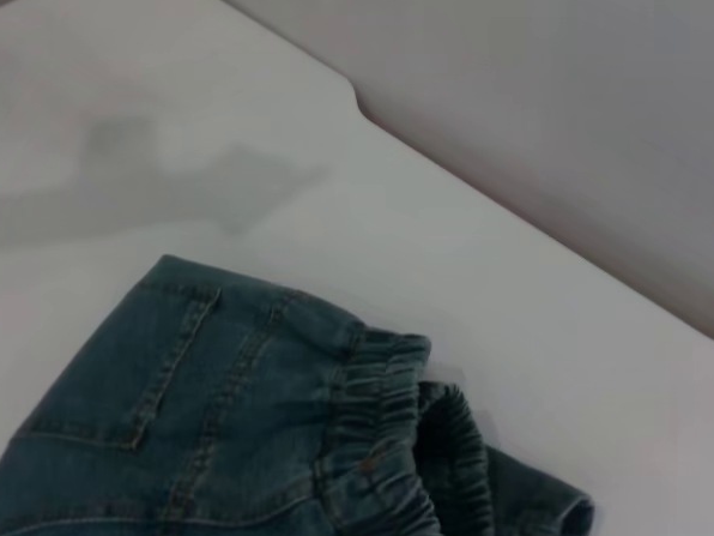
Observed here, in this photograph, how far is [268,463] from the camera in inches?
13.53

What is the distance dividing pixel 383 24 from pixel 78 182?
26.1cm

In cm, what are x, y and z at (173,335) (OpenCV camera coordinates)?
(-10.3, 3.8, 40.7)

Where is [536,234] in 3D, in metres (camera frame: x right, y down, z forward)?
(0.119, -0.022, 0.482)

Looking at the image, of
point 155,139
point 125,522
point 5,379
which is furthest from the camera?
point 155,139

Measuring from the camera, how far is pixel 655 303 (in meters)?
0.472

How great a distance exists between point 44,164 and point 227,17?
232mm

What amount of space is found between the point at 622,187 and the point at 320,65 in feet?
0.991

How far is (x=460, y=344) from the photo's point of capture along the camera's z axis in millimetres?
430

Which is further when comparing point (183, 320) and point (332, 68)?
point (332, 68)

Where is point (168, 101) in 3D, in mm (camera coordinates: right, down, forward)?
(-160, -142, 620)

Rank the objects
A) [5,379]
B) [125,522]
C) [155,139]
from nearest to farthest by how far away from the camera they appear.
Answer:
[125,522] < [5,379] < [155,139]

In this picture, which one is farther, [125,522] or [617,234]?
[617,234]

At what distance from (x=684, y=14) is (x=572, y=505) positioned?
23.4 centimetres

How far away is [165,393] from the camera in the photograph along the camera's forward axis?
387 mm

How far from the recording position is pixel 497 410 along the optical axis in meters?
0.400

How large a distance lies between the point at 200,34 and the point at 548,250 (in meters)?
0.401

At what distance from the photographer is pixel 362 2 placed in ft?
1.738

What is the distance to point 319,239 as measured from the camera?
0.498 metres

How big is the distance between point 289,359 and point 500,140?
0.223 metres

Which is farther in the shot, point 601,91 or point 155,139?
point 155,139

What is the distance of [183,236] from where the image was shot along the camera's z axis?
1.680 ft

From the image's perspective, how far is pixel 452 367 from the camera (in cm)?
42.0
